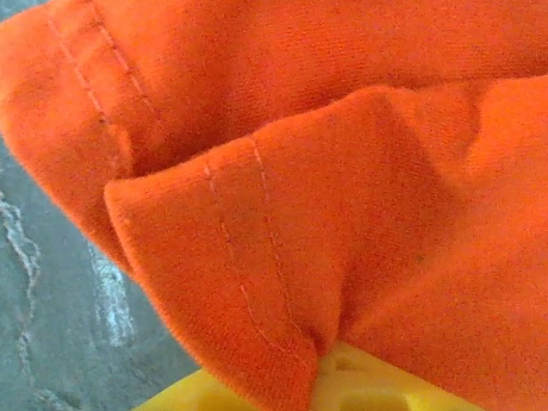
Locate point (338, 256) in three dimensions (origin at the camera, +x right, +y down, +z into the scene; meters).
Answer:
(0.011, 0.009, 0.079)

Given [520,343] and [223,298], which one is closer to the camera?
[223,298]

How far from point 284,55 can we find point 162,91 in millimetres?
21

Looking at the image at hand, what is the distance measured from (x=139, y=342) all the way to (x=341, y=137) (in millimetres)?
58

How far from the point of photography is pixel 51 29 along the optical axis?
7.3 cm

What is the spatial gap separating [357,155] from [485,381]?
0.053 metres

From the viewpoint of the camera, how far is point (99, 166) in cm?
7.1

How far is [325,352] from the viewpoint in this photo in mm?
81

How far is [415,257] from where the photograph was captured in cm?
8.4

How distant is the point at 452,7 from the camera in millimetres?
77

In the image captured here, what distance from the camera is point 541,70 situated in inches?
3.16

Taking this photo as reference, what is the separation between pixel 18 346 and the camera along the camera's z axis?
9.7 centimetres

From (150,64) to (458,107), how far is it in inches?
2.03

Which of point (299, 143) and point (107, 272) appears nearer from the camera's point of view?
point (299, 143)

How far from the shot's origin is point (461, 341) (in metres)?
0.088

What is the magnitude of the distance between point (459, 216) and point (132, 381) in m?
0.073

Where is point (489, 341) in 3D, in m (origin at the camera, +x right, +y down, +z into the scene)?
(0.042, 0.026, 0.088)

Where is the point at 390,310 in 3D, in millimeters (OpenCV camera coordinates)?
(22, 20, 86)

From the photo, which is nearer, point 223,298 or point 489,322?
point 223,298

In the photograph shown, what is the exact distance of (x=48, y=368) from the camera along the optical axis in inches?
3.85

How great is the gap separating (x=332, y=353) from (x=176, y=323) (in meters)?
0.034
